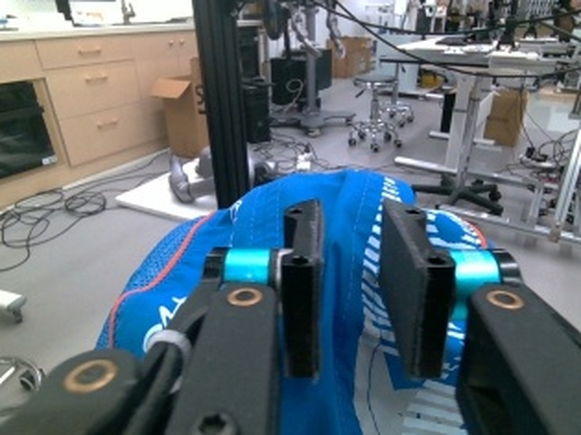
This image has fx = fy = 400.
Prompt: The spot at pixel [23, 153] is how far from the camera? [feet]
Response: 7.4 ft

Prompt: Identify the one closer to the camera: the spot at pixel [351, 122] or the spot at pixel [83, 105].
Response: The spot at pixel [83, 105]

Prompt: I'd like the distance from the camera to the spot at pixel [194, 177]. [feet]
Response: 7.4 ft

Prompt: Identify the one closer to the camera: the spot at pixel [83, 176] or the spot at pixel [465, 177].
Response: The spot at pixel [465, 177]

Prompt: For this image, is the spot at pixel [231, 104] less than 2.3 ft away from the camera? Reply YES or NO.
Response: NO

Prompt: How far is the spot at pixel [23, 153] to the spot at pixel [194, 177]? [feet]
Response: 3.1 ft

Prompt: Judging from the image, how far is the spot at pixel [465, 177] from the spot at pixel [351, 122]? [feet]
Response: 4.6 ft

